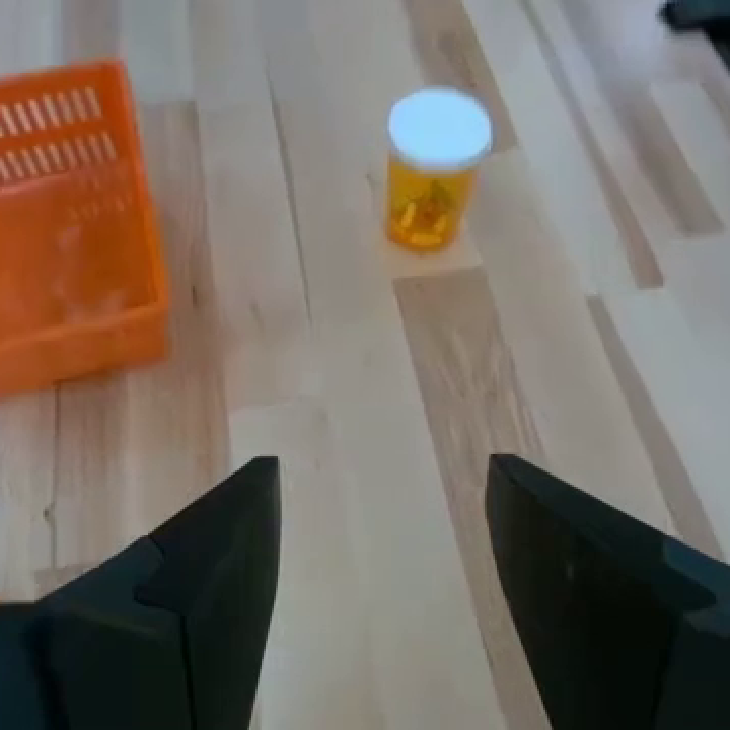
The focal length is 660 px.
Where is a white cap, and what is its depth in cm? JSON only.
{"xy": [441, 128], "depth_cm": 28.2}
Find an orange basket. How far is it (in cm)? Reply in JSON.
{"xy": [23, 290], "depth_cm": 32.3}
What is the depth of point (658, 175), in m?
0.356
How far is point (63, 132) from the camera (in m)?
0.335
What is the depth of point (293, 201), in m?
0.349
